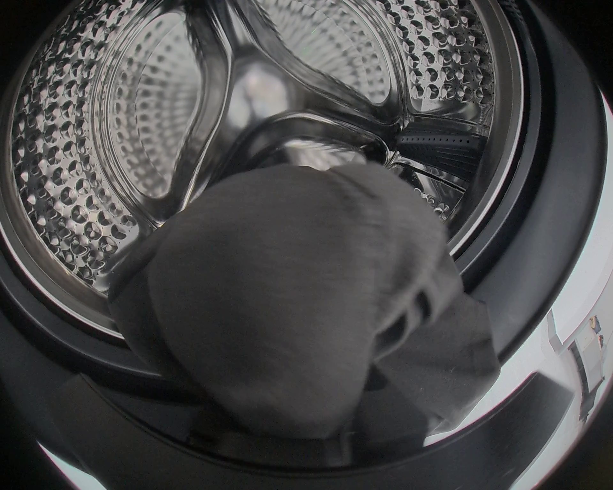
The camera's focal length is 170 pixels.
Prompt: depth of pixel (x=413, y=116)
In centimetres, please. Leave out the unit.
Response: 21.0

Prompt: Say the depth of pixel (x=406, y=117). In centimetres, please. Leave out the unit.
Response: 22.3

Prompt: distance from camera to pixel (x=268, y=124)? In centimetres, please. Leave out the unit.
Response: 17.5

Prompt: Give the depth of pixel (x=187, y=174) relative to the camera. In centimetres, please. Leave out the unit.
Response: 18.7

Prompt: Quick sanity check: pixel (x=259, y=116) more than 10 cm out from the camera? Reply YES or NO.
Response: YES

